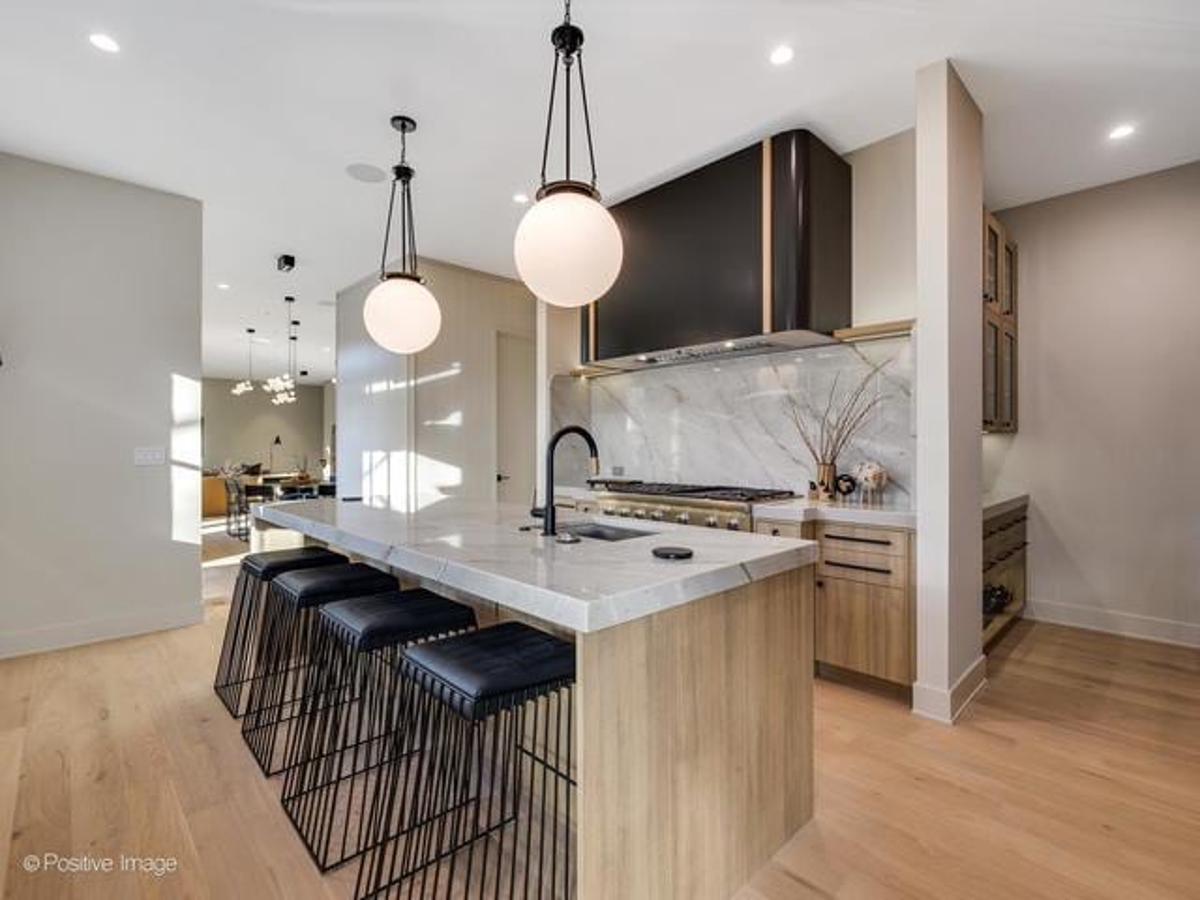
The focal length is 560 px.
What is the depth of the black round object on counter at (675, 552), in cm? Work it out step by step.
Edge pixels: (652, 552), (693, 554)
Physical span ≈ 10.8 cm
Apparent span = sqrt((693 - 652)^2 + (554 - 552)^2) = 41 px
Distance from the camera = focal length * physical span / apparent span = 560 * 10.8 / 41 = 147.5 cm
